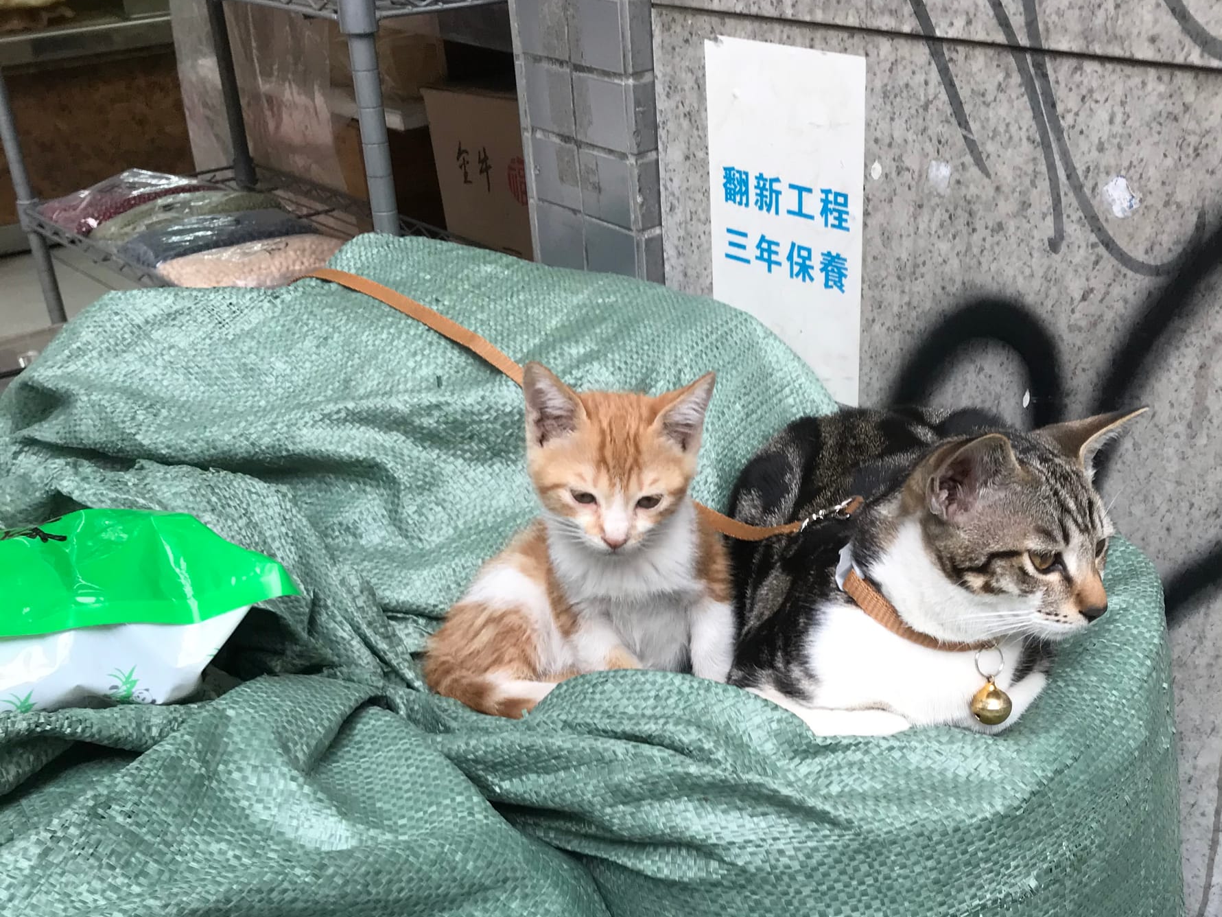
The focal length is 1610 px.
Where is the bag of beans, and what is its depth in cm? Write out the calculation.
Location: (251, 263)
Edge pixels: (162, 276), (341, 247)
Size in pixels = sqrt((341 - 162)**2 + (276 - 247)**2) = 181 px
Real size ~ 17.9 cm
Depth = focal length * real size / size in pixels = 1610 * 17.9 / 181 = 159.2 cm
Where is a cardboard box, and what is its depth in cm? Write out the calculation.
Location: (482, 167)
Edge pixels: (460, 86), (508, 254)
Size in pixels = sqrt((508 - 460)**2 + (254 - 86)**2) = 175 px
Real size ~ 17.9 cm
Depth = focal length * real size / size in pixels = 1610 * 17.9 / 175 = 164.7 cm
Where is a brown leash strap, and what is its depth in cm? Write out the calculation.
Location: (519, 379)
Edge pixels: (315, 269), (969, 648)
Size in pixels = sqrt((969 - 315)**2 + (648 - 269)**2) = 756 px
Real size ~ 57.7 cm
Depth = focal length * real size / size in pixels = 1610 * 57.7 / 756 = 122.9 cm
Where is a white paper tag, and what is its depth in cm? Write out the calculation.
Location: (789, 195)
Edge pixels: (764, 42), (837, 401)
Size in pixels = sqrt((837 - 764)**2 + (401 - 42)**2) = 366 px
Real size ~ 29.4 cm
Depth = focal length * real size / size in pixels = 1610 * 29.4 / 366 = 129.3 cm
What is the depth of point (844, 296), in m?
1.296
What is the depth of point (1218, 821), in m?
1.201
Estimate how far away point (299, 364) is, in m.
1.237
